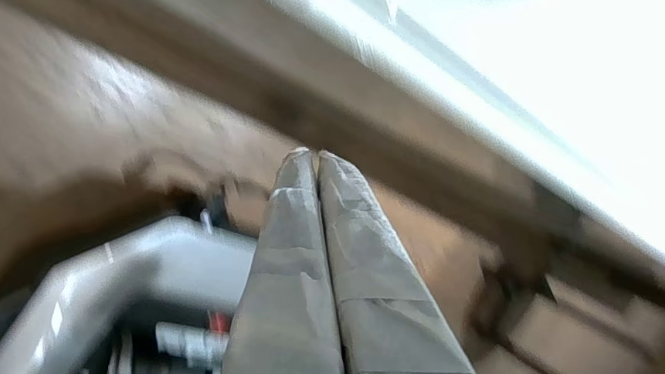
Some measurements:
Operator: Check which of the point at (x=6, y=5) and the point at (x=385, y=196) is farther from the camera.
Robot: point at (x=385, y=196)
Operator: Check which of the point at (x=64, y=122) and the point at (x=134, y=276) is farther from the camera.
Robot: point at (x=64, y=122)
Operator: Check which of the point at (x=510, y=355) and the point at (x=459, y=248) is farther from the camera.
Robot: point at (x=510, y=355)
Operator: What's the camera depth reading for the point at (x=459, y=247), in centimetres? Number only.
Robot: 132.2
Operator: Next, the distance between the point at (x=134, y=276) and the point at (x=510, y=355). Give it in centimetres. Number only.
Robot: 134.8
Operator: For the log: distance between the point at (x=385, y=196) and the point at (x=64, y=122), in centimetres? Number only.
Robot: 65.8
